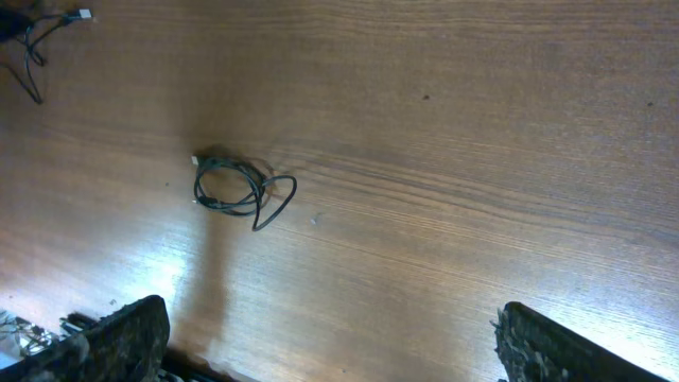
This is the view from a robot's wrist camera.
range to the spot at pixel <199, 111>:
18.1 inches
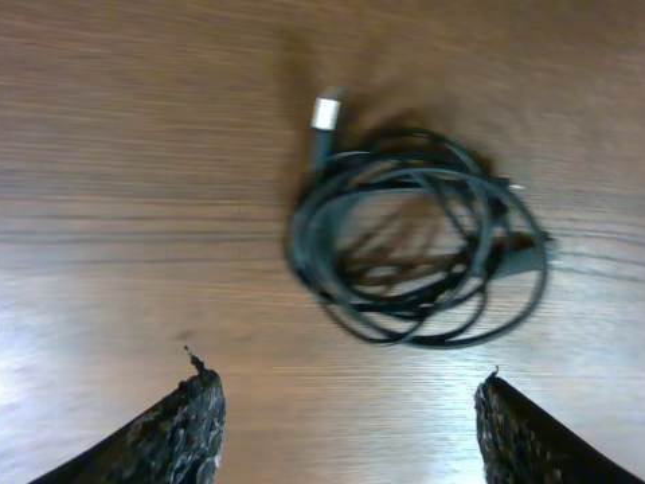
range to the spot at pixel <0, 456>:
9.6 inches
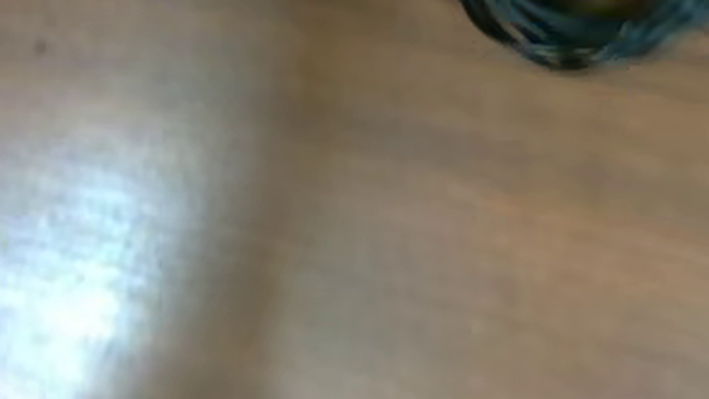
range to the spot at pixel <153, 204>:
14.0 inches
